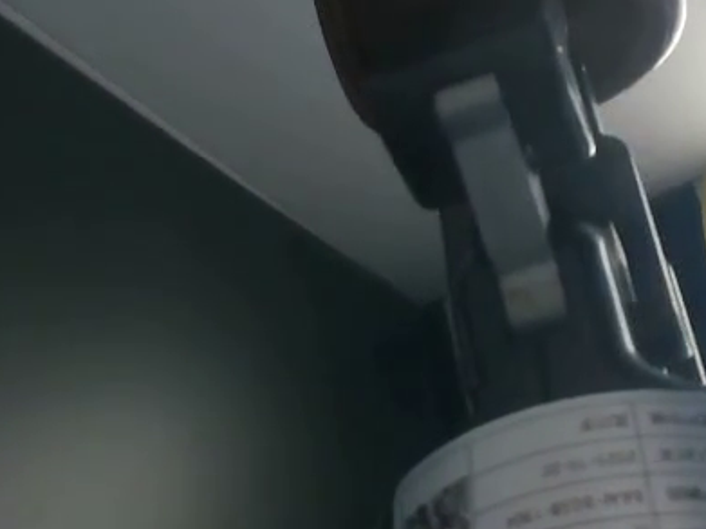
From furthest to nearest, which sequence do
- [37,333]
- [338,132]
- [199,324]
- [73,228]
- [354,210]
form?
[354,210] > [338,132] > [199,324] > [73,228] > [37,333]

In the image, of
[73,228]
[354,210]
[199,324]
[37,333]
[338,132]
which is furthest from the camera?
[354,210]

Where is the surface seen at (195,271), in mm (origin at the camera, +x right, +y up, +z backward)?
(-232, -10, -1633)

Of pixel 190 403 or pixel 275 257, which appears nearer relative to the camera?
pixel 190 403

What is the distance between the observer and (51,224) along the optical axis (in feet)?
4.67

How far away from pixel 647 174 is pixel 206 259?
2.590 feet

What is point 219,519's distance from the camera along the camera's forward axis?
1.44 metres

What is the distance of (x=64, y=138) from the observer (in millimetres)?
1509

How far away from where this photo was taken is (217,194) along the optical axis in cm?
176.4

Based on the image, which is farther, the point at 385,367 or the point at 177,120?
the point at 385,367

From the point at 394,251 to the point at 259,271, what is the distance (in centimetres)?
37.4

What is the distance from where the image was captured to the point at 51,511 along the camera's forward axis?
122.9 centimetres

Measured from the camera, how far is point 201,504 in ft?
4.67

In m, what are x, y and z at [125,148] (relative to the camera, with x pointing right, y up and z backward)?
(-0.330, 0.169, -1.611)

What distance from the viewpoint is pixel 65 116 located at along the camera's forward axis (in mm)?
1528

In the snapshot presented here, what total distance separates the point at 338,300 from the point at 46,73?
26.17 inches

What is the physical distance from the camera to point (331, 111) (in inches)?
67.99

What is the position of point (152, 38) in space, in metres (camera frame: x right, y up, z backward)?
(-0.284, 0.321, -1.570)

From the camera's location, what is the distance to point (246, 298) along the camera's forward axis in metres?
1.71

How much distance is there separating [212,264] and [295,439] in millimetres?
291

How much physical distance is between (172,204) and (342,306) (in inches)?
16.81

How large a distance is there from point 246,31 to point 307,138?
248 millimetres

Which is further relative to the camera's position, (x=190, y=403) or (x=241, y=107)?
(x=241, y=107)
